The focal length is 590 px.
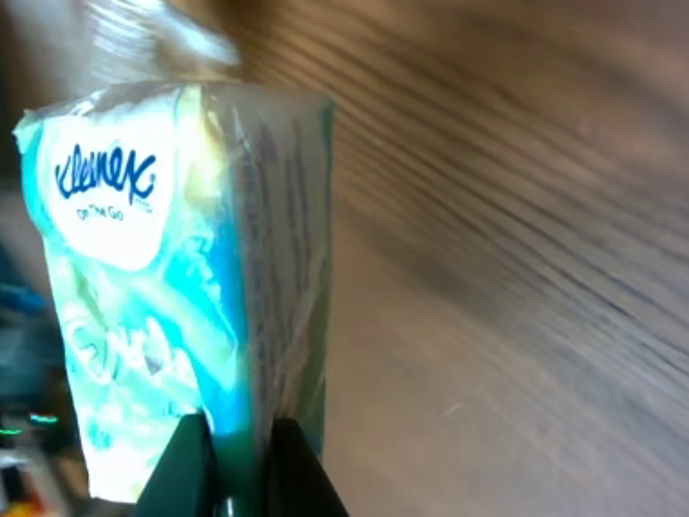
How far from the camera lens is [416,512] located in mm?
225

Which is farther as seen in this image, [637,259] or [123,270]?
[637,259]

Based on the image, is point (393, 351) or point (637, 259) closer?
point (637, 259)

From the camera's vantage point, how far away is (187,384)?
79mm

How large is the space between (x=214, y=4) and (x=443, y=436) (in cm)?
16.5

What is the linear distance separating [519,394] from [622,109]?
0.081 metres

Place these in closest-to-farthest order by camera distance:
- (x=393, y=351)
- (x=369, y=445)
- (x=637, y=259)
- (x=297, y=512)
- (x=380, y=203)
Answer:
(x=297, y=512), (x=637, y=259), (x=380, y=203), (x=393, y=351), (x=369, y=445)

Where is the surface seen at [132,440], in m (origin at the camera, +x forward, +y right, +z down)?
(0.091, -0.034, 0.029)

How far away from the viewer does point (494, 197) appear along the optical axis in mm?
149

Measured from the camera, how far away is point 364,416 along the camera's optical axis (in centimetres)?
22.7

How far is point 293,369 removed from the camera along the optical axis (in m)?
0.090

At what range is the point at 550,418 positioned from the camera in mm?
163

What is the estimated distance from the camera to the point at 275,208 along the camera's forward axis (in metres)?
0.078

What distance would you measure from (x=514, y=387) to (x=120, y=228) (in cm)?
12.4

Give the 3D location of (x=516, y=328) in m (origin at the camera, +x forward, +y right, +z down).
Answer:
(0.160, 0.043, 0.018)

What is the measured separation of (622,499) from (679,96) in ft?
0.320

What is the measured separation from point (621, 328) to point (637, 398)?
0.017m

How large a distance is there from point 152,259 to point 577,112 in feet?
0.309

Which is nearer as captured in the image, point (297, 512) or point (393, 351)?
point (297, 512)

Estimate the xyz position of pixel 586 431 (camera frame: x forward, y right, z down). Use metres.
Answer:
(0.156, 0.058, 0.042)

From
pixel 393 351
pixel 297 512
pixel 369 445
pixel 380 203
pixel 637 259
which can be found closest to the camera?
pixel 297 512

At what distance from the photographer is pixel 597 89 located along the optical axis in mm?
122

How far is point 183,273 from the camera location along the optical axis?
0.073 meters
